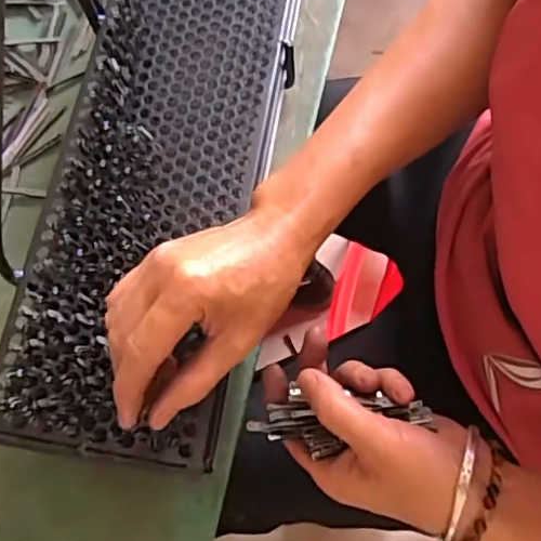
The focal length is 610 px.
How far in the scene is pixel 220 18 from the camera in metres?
0.455

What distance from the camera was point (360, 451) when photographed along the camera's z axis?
1.109ft

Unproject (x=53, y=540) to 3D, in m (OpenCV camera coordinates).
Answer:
(-0.144, 0.176, 0.436)

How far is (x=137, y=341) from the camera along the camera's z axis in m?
0.300

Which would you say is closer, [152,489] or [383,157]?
[383,157]

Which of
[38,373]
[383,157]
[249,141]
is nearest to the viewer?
[383,157]

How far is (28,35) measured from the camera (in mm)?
539

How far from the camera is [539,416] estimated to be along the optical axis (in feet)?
1.335

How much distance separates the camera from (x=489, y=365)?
42.3 cm

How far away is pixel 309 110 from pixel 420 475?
0.304 meters

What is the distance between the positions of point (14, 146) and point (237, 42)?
0.213 metres

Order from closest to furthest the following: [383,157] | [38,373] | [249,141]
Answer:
1. [383,157]
2. [38,373]
3. [249,141]

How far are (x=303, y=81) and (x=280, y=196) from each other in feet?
0.679

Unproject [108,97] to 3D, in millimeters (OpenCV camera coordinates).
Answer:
(-117, -126, 432)

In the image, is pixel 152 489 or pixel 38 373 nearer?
pixel 38 373

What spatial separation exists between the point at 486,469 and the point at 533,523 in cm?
3.2

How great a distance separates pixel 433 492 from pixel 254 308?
0.129m

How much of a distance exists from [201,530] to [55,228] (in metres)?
0.224

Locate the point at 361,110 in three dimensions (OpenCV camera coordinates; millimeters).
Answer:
(55, -97, 360)

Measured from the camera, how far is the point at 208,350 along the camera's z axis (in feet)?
1.065

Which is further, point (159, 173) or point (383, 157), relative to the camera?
point (159, 173)

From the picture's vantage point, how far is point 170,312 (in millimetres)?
297

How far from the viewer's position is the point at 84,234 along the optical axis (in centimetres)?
40.9
